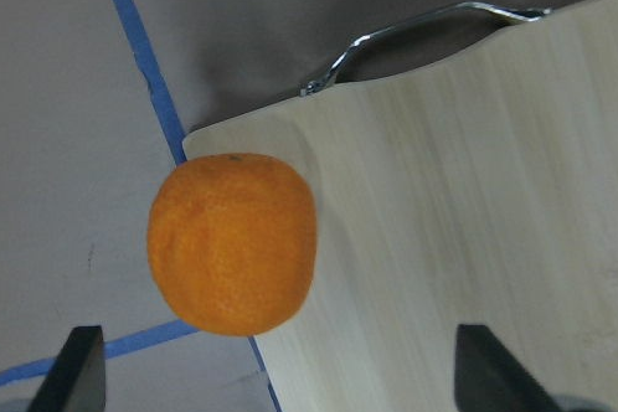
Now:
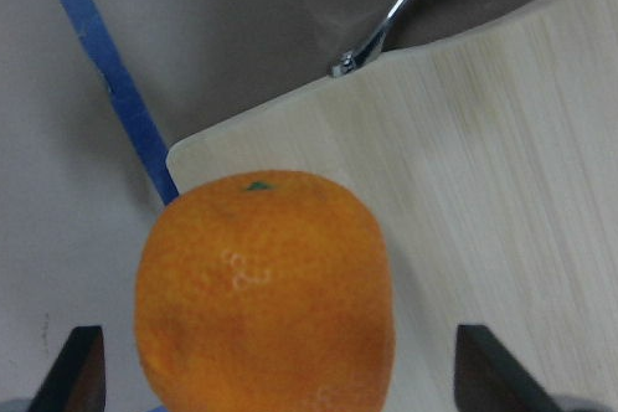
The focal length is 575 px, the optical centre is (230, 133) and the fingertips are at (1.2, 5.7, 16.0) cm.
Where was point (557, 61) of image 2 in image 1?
[457, 100]
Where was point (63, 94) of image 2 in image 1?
[119, 92]
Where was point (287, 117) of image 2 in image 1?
[266, 121]
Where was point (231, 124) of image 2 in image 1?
[228, 123]
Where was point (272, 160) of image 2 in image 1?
[253, 149]
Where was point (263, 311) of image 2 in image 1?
[221, 227]
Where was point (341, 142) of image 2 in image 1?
[302, 142]
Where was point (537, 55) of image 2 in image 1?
[443, 95]
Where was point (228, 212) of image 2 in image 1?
[209, 169]
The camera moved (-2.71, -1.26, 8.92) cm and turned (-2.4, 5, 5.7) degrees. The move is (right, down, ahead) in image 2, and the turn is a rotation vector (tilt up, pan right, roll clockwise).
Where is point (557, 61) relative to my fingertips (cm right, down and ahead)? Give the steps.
Match in image 1: (457, 100)
Lens distortion: small
Corrected for the turn = (457, 100) rotated by (2.4, -5, -5.7) degrees = (396, 58)
Parallax in x = 396 − 557 = -161 px
Pixels from centre = 396 − 230 = 166 px
Depth = (focal length × move right − pixels from centre × move ahead) ÷ parallax = (575 × (-2.71) − 166 × 8.92) ÷ (-161) = (-1558.25 − 1480.72) ÷ (-161) = -3038.97 ÷ (-161) = 18.9 cm
Right of the camera = (x − centre x) × depth ÷ focal length = (557 − 230) × 18.9 ÷ 575 = 10.7 cm
Down from the camera = (y − centre y) × depth ÷ focal length = (61 − 133) × 18.9 ÷ 575 = -2.4 cm
Offset = (right, down, depth) − fingertips = (10.7, -2.4, 18.9) − (1.2, 5.7, 16.0) = (9.5, -8.1, 2.9) cm
Between the fingers? no
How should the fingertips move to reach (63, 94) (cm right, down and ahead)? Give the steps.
Match in image 1: (119, 92)
Lens distortion: small
Corrected for the turn = (119, 92) rotated by (2.4, -5, -5.7) degrees = (61, 81)
Parallax in y = 81 − 94 = -13 px
Pixels from centre = 81 − 133 = -52 px
Depth = (focal length × move down − pixels from centre × move ahead) ÷ parallax = (575 × (-1.26) − (-52) × 8.92) ÷ (-13) = (-724.5 − (-463.84)) ÷ (-13) = -260.66 ÷ (-13) = 20.1 cm
Right of the camera = (x − centre x) × depth ÷ focal length = (63 − 230) × 20.1 ÷ 575 = -5.8 cm
Down from the camera = (y − centre y) × depth ÷ focal length = (94 − 133) × 20.1 ÷ 575 = -1.4 cm
Offset = (right, down, depth) − fingertips = (-5.8, -1.4, 20.1) − (1.2, 5.7, 16.0) = (-7.0, -7.1, 4.1) cm
Between the fingers? no
